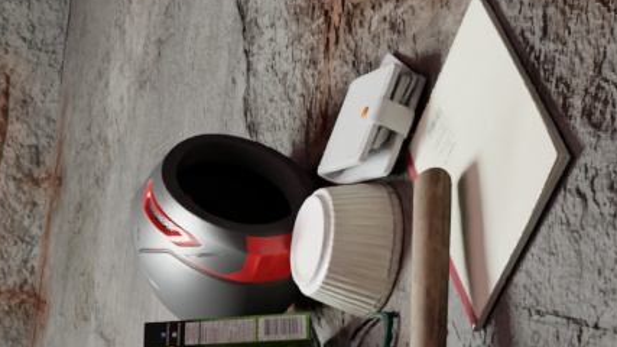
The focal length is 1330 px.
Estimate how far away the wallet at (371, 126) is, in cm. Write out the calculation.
Edges: (393, 54), (342, 184)
Actual size ≈ 11.5 cm
Size in pixels = √((393 − 342)² + (184 − 54)²) = 140 px
Depth = focal length × actual size / size in pixels = 1330 × 11.5 / 140 = 109.2 cm
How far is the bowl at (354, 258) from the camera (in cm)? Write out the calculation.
Edges: (348, 184), (349, 314)
Actual size ≈ 10.9 cm
Size in pixels = √((349 − 348)² + (314 − 184)²) = 130 px
Depth = focal length × actual size / size in pixels = 1330 × 10.9 / 130 = 111.5 cm
